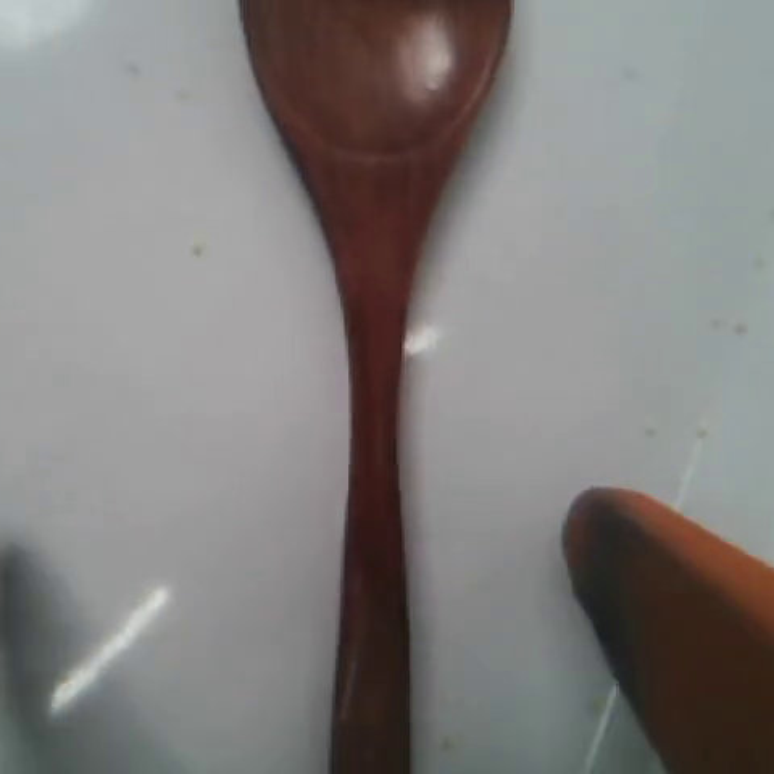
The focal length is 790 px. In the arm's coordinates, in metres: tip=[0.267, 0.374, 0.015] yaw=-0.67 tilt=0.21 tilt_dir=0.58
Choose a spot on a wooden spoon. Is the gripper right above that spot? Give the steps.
Wooden spoon: at (373, 402)
Spot straight below the gripper: (280, 527)
Error right in the picture ≈ 0.012 m
Error up in the picture ≈ 0.025 m
Picture right, in the arm's axes = (cos(yaw), sin(yaw)) = (cos(-0.67), sin(-0.67)) = (0.784, -0.621)
Picture up, in the arm's axes = (-sin(yaw), cos(yaw)) = (0.621, 0.784)
Move = error right * picture right + error up * picture up = 0.012 * (0.784, -0.621) + 0.025 * (0.621, 0.784) = (0.025, 0.012) m
New position = tip + move = (0.267, 0.374) + (0.025, 0.012) = (0.292, 0.386) m
Distance to move = sqrt(0.025^2 + 0.012^2) = 0.028 m
Lined up (within 0.02 m)? 0.028 >= 0.02, so no
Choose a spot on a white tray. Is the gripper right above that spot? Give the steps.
White tray: at (58, 323)
Spot straight below the gripper: (280, 527)
Error right in the picture ≈ -0.039 m
Error up in the picture ≈ 0.035 m
Picture right, in the arm's axes = (cos(yaw), sin(yaw)) = (cos(-0.67), sin(-0.67)) = (0.784, -0.621)
Picture up, in the arm's axes = (-sin(yaw), cos(yaw)) = (0.621, 0.784)
Move = error right * picture right + error up * picture up = -0.039 * (0.784, -0.621) + 0.035 * (0.621, 0.784) = (-0.009, 0.052) m
New position = tip + move = (0.267, 0.374) + (-0.009, 0.052) = (0.258, 0.426) m
Distance to move = sqrt((-0.009)^2 + 0.052^2) = 0.053 m
Lined up (within 0.02 m)? 0.053 >= 0.02, so no
